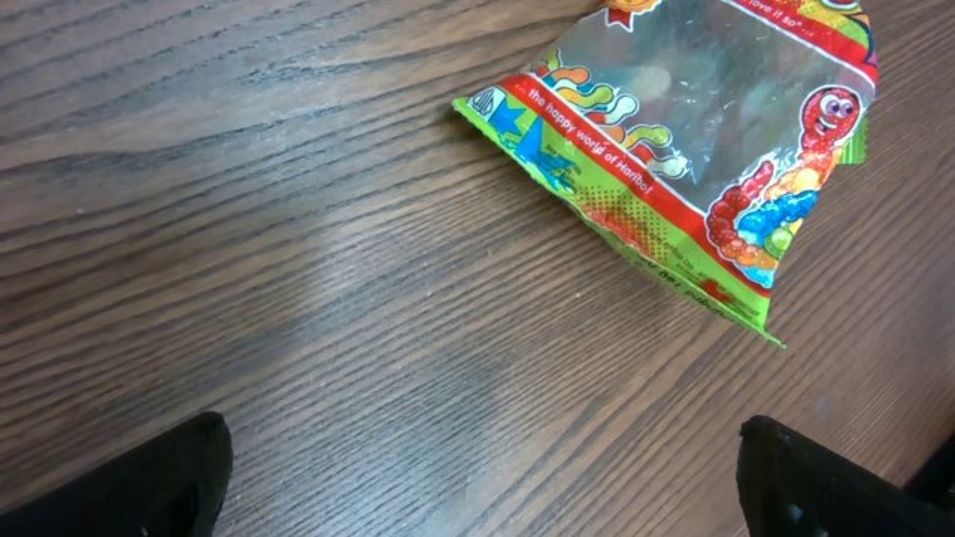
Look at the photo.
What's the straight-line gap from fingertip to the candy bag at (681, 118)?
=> 5 inches
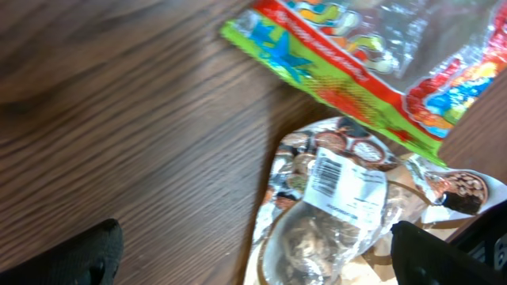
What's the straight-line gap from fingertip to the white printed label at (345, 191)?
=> 3 inches
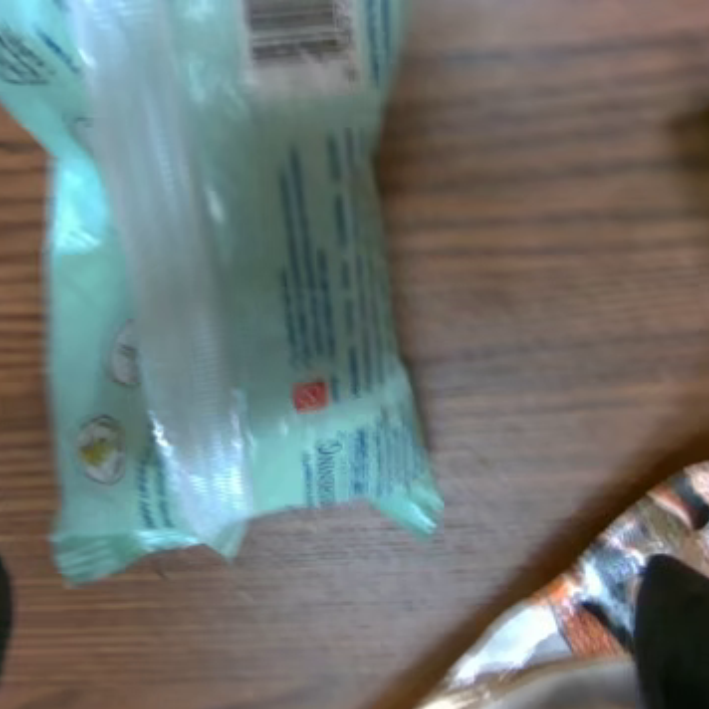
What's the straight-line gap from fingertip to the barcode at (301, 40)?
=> 3 inches
